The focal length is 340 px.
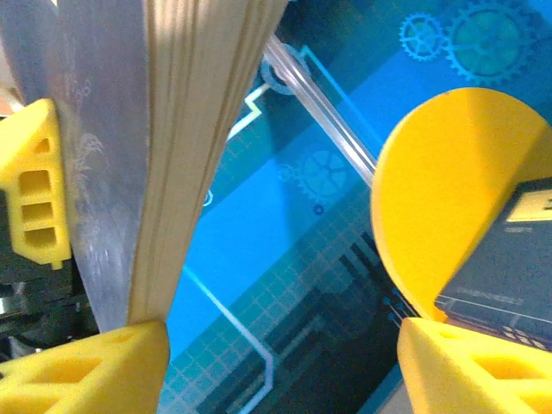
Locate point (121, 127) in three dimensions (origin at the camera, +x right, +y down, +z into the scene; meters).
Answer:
(-0.032, -0.017, 0.069)

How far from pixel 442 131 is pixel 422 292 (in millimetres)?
127

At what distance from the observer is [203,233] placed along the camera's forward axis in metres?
0.754

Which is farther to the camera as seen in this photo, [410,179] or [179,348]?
[179,348]

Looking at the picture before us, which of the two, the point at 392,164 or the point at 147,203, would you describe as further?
the point at 392,164

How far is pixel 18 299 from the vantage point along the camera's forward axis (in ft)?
0.474

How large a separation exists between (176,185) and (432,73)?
632 mm

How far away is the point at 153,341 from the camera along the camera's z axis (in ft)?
0.274

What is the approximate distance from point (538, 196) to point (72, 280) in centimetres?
31.0

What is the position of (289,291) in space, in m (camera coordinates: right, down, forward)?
(0.029, 0.190, 0.795)

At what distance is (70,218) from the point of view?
13.5 centimetres

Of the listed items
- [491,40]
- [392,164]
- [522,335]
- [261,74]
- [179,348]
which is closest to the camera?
[522,335]

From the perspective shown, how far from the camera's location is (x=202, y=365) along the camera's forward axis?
732 mm

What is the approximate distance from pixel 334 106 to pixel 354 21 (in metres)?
0.209

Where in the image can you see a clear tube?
[323, 113]

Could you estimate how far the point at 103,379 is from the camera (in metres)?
0.062

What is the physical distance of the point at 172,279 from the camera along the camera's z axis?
0.263ft

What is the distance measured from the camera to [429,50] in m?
0.559
